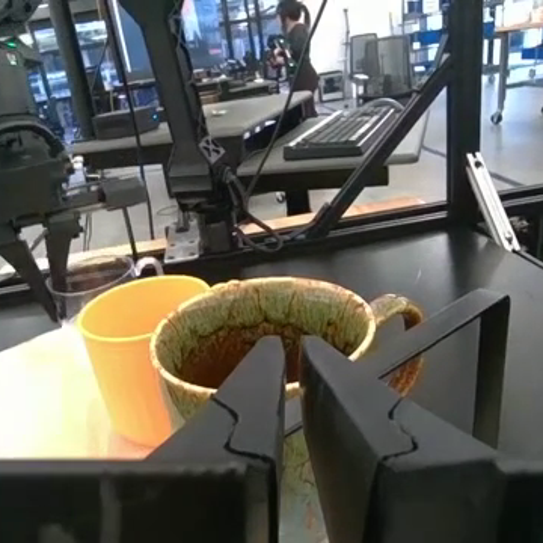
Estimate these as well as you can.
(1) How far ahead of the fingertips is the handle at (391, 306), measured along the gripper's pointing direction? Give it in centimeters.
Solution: 13.3 centimeters.
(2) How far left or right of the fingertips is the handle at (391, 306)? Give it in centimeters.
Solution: 6.3 centimeters right.
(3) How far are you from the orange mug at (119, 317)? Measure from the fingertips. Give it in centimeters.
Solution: 24.8 centimeters.
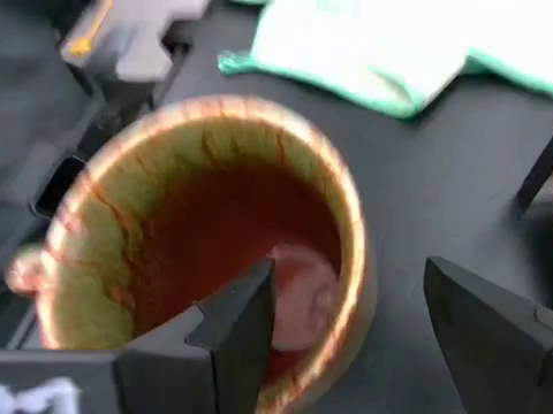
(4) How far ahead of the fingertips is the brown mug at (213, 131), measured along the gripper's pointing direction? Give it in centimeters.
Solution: 3.5 centimeters.
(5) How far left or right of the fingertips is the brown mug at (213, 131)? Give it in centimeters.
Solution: 4.5 centimeters left.
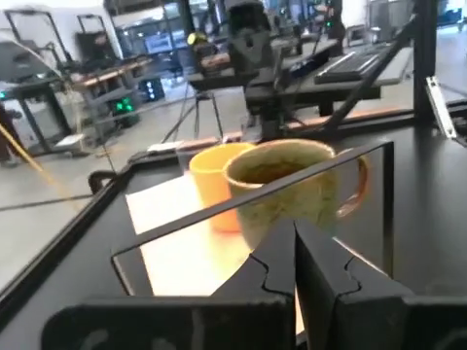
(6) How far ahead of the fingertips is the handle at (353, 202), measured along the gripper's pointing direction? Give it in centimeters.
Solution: 20.1 centimeters.
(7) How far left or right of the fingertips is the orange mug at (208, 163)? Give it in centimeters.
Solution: 8.4 centimeters left.
